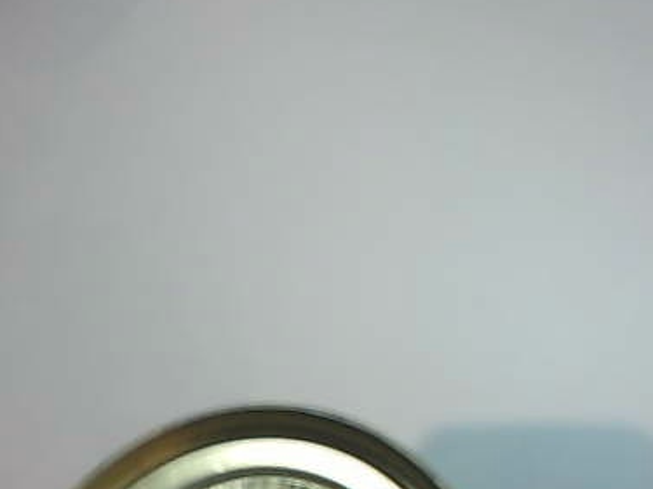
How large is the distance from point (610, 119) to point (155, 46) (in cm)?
22.3

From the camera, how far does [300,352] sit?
298 millimetres

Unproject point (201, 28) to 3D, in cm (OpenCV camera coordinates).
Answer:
(-6.2, -10.7, 40.2)

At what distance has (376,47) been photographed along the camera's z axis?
364 mm

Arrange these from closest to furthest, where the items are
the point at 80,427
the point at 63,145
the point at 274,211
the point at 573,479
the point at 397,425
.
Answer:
the point at 573,479, the point at 397,425, the point at 80,427, the point at 274,211, the point at 63,145

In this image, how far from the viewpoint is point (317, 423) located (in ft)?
0.316

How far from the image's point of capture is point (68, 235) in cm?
35.8

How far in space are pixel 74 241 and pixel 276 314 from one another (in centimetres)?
10.7

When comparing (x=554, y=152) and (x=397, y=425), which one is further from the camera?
(x=554, y=152)

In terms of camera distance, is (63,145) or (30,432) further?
(63,145)

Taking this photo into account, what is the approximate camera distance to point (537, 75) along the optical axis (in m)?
0.333

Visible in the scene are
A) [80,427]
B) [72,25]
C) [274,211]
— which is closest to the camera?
[80,427]

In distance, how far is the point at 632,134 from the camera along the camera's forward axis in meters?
0.307

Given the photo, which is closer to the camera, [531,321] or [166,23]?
[531,321]

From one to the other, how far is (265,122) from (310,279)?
0.086 m

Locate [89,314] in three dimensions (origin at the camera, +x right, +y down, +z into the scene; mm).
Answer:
(-99, 29, 333)

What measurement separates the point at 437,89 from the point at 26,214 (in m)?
0.195

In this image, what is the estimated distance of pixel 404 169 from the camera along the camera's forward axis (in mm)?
328

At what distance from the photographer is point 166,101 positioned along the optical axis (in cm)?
38.3

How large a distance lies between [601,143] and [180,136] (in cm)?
18.5

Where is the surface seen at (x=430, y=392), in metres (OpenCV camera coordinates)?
(0.037, 0.052, 0.277)

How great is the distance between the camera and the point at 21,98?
1.351 feet

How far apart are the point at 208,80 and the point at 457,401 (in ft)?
0.656
